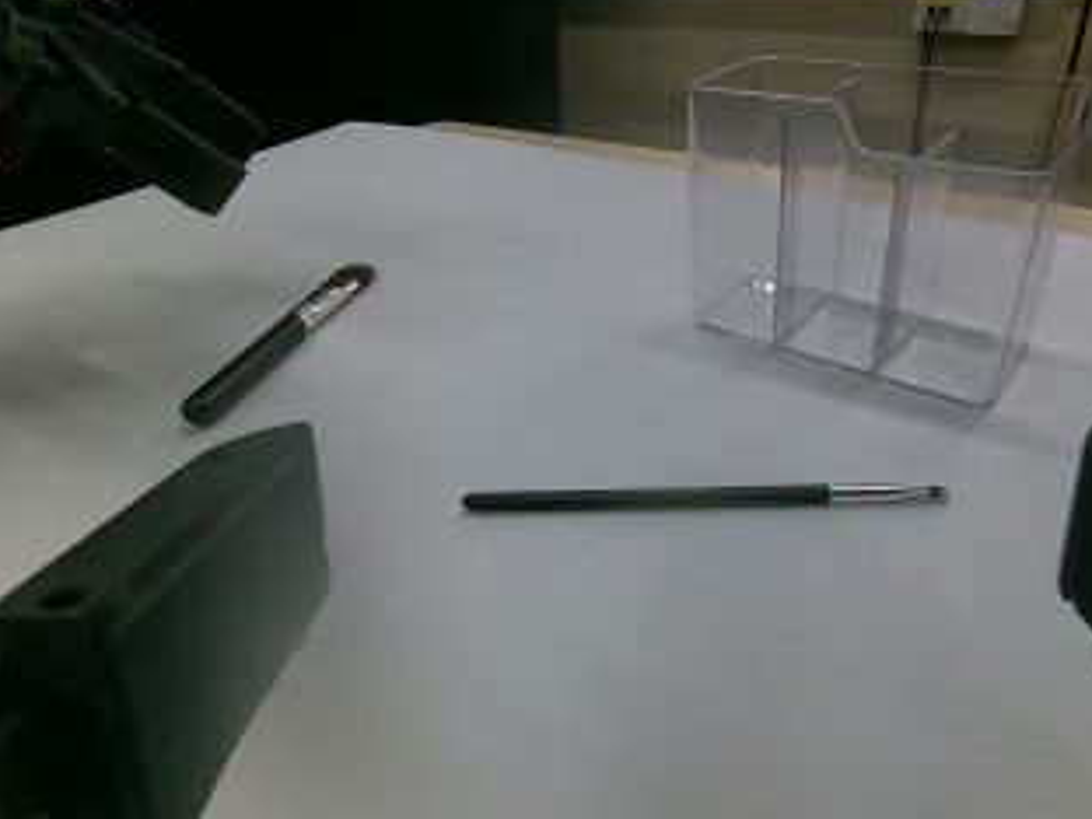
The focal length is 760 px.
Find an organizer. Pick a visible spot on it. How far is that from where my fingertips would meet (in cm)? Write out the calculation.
Where the fingertips would meet: at (681, 455), depth: about 11.2 cm
Organizer: at (883, 176), depth: about 24.6 cm
Ahead = object depth - fingertip depth = 24.6 - 11.2 = 13.4 cm
Right of the fingertips: about 7.7 cm
Down from the fingertips: about -8.1 cm
Total distance = sqrt(ahead^2 + right^2 + down^2) = sqrt(13.4^2 + 7.7^2 + (-8.1)^2) = 17.4 cm
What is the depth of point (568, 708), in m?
0.18
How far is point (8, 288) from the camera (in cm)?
41.5
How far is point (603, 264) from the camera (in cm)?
39.1
